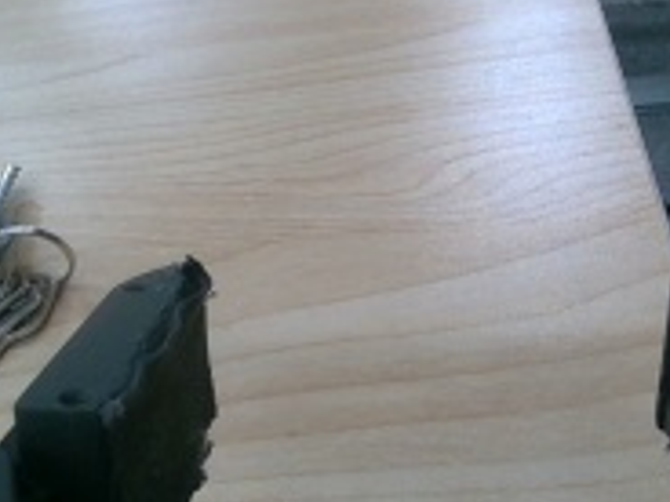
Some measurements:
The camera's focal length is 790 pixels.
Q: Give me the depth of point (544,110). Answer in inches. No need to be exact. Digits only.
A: 8
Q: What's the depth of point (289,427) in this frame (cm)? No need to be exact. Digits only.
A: 15
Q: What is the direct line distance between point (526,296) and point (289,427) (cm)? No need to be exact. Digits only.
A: 6
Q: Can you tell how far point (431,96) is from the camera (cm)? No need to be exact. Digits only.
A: 22
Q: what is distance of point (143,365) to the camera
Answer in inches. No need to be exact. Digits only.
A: 3
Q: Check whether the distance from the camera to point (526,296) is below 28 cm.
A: Yep
